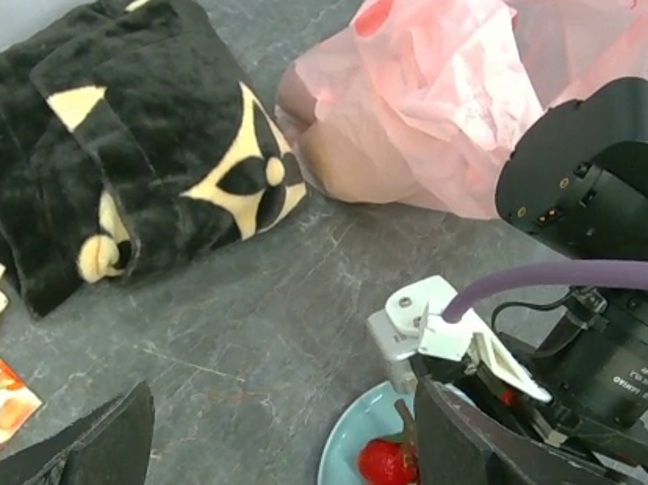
Q1. how far ahead of the gripper tips is the black patterned cloth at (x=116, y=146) along its axis
Report lengths in centimeters.
A1. 33 cm.

Q2. Where does the black patterned cloth sit, left or right, with respect to the gripper?
A2. Left.

